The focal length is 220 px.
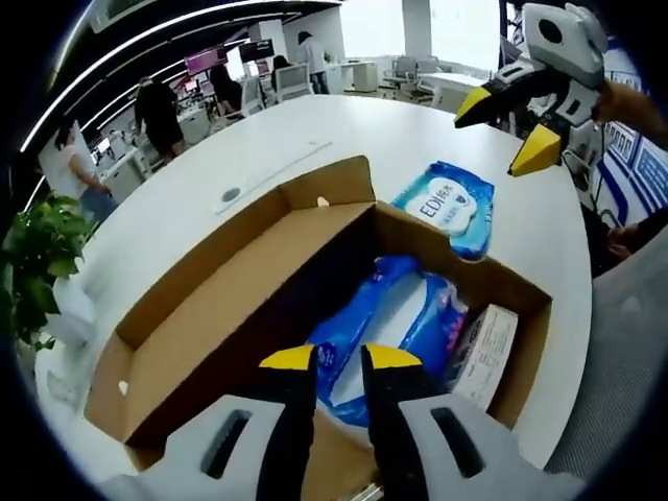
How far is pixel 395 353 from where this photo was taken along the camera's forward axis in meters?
0.094

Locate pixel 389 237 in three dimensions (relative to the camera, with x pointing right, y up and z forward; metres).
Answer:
(0.037, 0.009, 0.170)

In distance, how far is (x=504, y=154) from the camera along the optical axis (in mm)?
380

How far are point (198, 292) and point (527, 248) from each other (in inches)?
16.12

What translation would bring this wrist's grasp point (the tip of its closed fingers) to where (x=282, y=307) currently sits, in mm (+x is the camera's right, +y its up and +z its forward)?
(-35, 14, 8)

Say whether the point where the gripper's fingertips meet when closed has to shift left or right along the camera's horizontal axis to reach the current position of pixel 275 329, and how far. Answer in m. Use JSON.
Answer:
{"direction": "left", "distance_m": 0.041}

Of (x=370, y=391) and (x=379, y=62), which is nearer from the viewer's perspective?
(x=370, y=391)

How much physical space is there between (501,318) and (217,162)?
2.101ft

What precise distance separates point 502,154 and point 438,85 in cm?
185.4

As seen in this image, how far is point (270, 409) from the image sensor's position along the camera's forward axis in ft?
0.177

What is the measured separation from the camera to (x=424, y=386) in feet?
0.222

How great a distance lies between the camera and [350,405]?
0.330 ft

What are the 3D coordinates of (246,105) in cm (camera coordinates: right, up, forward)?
(-103.7, 156.3, 188.5)

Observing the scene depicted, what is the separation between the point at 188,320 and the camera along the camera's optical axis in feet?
0.502

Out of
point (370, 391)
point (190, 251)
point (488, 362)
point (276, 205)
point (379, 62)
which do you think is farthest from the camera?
point (379, 62)

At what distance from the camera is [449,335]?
0.135m

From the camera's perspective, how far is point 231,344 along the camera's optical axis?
0.110m

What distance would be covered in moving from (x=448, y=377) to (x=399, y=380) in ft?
0.250

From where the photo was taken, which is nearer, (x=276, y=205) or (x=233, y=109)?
(x=276, y=205)

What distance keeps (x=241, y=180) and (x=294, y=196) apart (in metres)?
0.211

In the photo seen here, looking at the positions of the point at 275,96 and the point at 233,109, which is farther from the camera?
the point at 275,96

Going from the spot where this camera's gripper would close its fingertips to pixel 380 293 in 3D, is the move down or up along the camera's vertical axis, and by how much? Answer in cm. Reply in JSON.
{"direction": "up", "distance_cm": 2.0}

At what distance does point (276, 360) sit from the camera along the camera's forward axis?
0.280 feet

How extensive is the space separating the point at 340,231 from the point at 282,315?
6.9 centimetres

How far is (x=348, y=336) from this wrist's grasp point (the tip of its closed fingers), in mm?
8

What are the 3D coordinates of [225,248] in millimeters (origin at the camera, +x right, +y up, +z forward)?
(-138, 0, 238)

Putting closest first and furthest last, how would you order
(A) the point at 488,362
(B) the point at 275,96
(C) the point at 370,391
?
(C) the point at 370,391
(A) the point at 488,362
(B) the point at 275,96
